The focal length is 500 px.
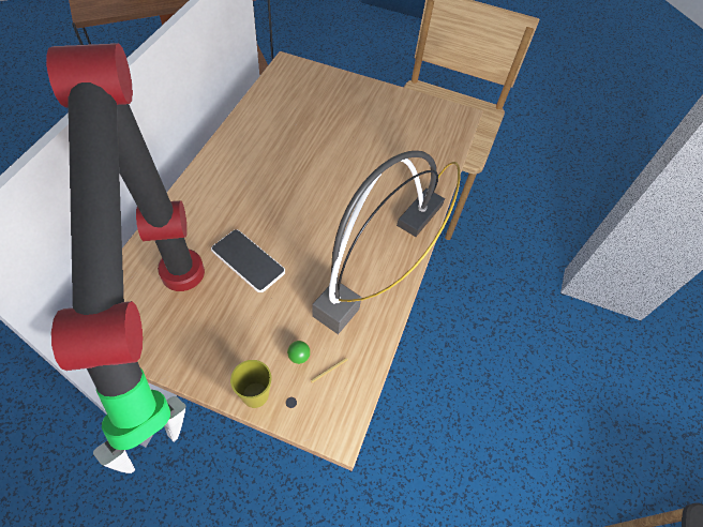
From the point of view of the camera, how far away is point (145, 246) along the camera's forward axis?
1060mm

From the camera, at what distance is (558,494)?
1.742 metres

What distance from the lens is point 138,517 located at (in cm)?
160.3

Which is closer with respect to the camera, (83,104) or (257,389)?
(83,104)

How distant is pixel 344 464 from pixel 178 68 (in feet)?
3.092

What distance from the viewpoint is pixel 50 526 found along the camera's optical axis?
1.570m

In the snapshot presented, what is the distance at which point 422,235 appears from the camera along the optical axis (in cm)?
113.0

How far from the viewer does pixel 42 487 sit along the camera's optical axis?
1629 millimetres

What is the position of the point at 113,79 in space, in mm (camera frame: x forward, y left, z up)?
(557, 267, 206)

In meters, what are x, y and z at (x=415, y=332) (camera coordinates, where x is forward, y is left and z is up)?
(2.044, -0.258, -0.281)

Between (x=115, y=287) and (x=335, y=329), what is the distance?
1.624 feet

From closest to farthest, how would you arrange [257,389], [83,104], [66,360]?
[66,360] → [83,104] → [257,389]

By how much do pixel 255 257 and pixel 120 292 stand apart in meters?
0.515

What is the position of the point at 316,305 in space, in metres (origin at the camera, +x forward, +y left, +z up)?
(0.950, 0.066, -0.080)

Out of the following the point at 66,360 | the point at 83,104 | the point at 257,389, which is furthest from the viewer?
the point at 257,389

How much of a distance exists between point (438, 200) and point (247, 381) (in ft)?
1.918

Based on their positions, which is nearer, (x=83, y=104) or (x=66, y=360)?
(x=66, y=360)

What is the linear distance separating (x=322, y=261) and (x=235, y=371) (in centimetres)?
32.4

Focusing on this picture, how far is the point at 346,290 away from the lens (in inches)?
38.28

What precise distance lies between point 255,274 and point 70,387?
122.5cm

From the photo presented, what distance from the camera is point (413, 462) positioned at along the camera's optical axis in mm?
1764

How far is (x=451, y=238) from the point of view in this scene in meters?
2.324
